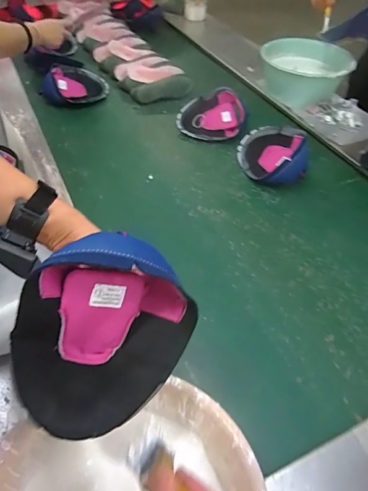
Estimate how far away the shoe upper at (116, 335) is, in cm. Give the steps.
Endpoints: (103, 231), (103, 435)
True size ≈ 21.3 cm
Size in pixels = 435 - 231 = 204 px
Focal length ≈ 370 px
Distance from the camera = focal length * true size / size in pixels = 370 * 21.3 / 204 = 38.6 cm
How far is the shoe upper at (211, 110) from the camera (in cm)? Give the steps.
Endpoints: (176, 115), (246, 115)
True size ≈ 21.5 cm
Size in pixels = 246 - 176 = 70 px
Distance from the camera = focal length * true size / size in pixels = 370 * 21.5 / 70 = 113.6 cm
